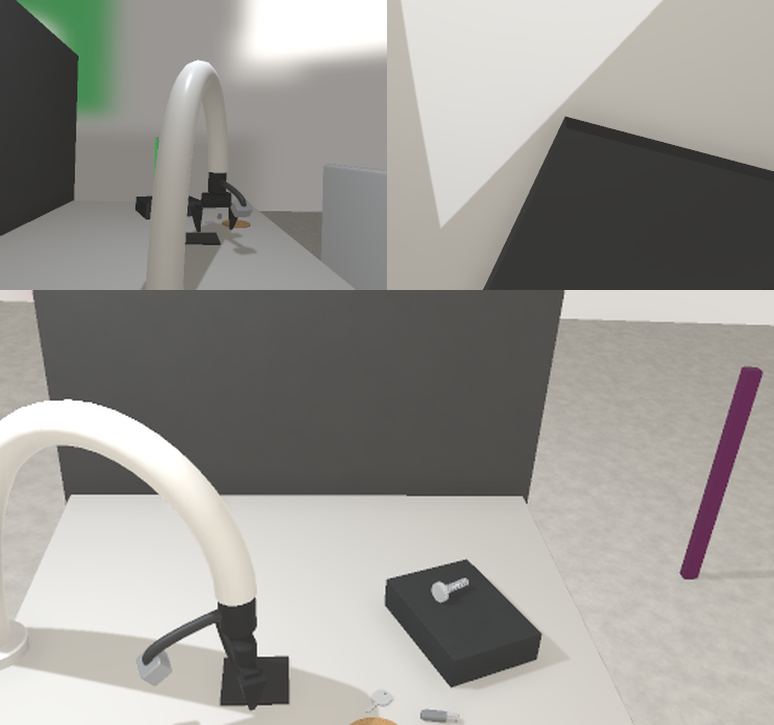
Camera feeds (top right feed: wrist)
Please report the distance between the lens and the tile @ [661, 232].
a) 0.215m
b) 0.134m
b
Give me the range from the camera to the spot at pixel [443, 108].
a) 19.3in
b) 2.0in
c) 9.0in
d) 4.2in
d
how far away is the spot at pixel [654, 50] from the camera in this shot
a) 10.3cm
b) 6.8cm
a
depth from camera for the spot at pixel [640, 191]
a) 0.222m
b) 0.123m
b
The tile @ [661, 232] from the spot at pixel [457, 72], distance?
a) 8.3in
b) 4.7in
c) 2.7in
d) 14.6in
c
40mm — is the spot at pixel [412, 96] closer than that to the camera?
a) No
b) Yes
a
